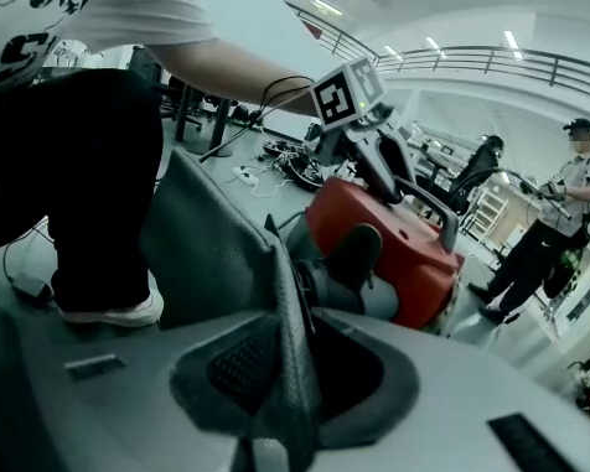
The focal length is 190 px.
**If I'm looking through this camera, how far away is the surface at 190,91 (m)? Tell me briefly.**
1.20 meters from the camera.

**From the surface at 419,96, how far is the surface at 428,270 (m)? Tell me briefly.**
That's roughly 5.19 meters.

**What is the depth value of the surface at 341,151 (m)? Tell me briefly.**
Around 0.26 meters.

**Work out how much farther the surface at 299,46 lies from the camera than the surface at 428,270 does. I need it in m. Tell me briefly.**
That's about 2.54 meters.

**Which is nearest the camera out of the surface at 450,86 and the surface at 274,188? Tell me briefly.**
The surface at 274,188 is in front.

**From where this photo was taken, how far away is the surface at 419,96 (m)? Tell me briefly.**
It's roughly 3.12 meters from the lens.

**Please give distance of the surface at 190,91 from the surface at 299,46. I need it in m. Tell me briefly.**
3.19 meters

